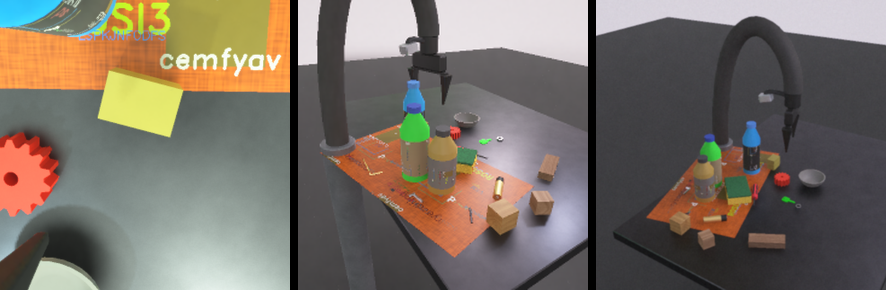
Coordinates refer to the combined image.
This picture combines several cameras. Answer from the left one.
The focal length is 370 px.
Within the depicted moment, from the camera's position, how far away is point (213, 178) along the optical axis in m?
0.248

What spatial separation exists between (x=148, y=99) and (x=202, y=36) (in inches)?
2.33

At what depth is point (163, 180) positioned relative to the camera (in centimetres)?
24.9

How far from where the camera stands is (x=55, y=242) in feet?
0.865

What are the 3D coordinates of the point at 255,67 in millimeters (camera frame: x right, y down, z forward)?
(68, -48, 228)

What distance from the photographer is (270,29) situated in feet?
0.730

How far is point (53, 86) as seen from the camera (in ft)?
0.771

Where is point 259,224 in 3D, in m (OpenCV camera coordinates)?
(0.078, 0.054, 0.256)

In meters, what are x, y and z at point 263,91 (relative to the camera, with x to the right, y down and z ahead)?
(0.074, -0.033, 0.233)

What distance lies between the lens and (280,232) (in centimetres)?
25.6

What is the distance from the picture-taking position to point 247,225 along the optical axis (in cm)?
25.6

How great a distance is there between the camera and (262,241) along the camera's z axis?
25.8cm

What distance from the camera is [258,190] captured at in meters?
0.249
